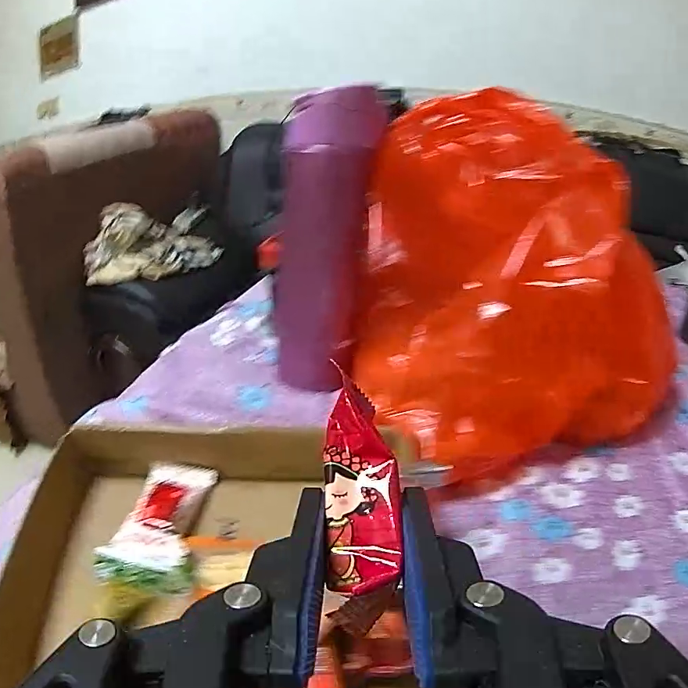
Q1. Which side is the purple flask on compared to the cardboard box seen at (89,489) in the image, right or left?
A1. right

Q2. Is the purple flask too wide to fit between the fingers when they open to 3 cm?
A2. Yes.

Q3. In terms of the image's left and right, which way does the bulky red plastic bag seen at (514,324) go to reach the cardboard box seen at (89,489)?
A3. left

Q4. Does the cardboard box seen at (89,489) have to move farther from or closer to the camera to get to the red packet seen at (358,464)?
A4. closer

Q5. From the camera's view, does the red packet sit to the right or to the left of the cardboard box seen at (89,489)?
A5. right

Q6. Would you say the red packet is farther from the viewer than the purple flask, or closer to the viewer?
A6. closer

